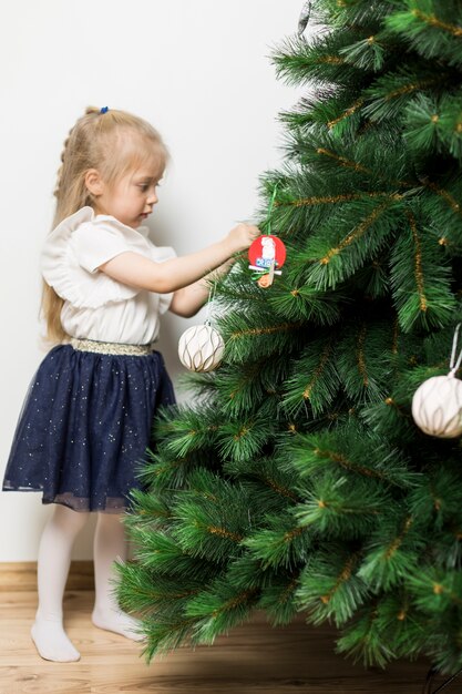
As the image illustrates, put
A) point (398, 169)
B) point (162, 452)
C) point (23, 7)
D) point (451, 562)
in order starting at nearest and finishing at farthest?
point (451, 562), point (398, 169), point (162, 452), point (23, 7)

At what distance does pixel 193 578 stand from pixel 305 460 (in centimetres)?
35

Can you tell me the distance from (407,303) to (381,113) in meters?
0.25

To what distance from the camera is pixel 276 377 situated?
1.19m

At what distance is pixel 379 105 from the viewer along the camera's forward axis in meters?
1.06

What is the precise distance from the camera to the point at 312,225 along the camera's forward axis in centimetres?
108

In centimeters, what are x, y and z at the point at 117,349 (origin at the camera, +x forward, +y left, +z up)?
(156, 21, -1)

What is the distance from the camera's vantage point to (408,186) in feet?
3.46

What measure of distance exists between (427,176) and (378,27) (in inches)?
7.9

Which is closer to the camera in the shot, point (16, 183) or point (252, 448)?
point (252, 448)

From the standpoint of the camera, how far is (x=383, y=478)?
0.98 meters

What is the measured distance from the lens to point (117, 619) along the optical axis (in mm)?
1581

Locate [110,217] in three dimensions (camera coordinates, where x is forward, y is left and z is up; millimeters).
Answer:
(1539, 216, 230)

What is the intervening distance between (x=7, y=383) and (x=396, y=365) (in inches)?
37.0

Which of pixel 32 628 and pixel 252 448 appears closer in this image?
pixel 252 448

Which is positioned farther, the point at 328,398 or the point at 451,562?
the point at 328,398

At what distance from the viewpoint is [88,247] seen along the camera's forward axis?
1.52 metres

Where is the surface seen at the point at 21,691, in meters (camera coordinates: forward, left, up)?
(1.33, 0.32, -0.53)

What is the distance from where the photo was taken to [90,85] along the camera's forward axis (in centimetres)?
167

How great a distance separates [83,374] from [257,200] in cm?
50

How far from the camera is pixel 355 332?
114 centimetres

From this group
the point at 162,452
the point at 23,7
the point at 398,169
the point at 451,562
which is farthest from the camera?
the point at 23,7

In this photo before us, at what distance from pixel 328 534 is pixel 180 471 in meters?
0.38
